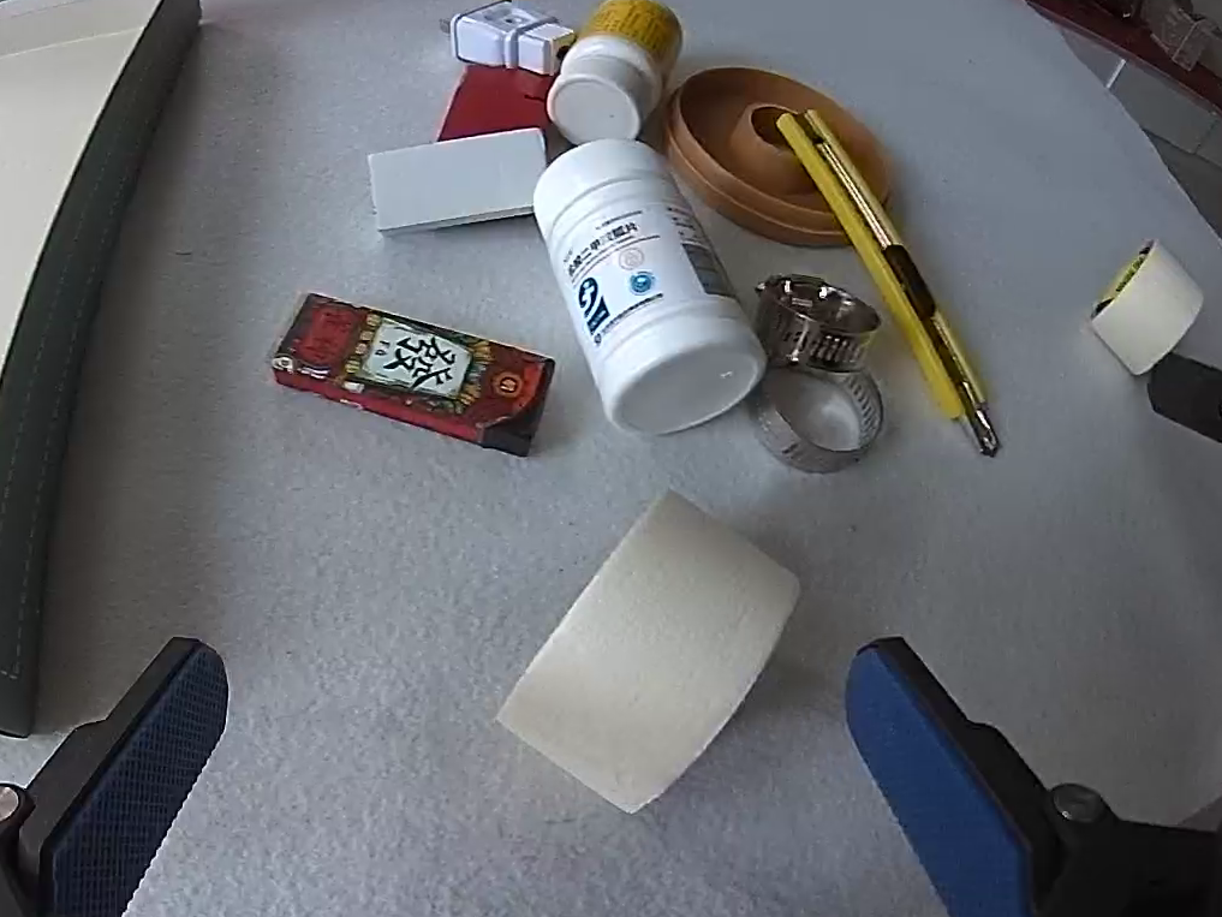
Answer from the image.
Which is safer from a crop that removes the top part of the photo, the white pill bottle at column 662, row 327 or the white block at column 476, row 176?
The white pill bottle.
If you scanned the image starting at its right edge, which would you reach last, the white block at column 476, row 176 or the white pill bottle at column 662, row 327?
The white block.
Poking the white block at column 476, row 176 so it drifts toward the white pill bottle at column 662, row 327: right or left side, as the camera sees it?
Left.
